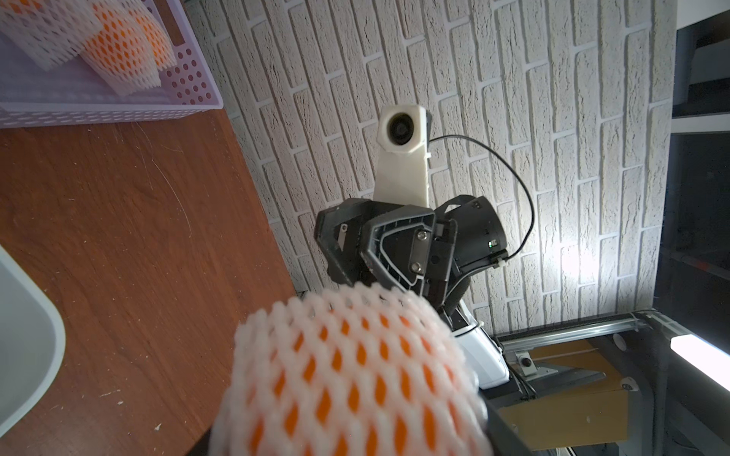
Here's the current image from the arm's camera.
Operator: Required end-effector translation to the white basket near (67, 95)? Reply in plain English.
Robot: The end effector reaches the white basket near (67, 95) with its fingertips after moving 31.3 centimetres to the left, 9.0 centimetres up and 24.6 centimetres forward.
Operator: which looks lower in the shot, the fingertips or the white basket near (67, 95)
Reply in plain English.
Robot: The fingertips are lower in the shot.
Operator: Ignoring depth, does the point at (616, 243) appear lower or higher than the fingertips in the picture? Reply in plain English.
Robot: The point at (616, 243) is higher in the picture.
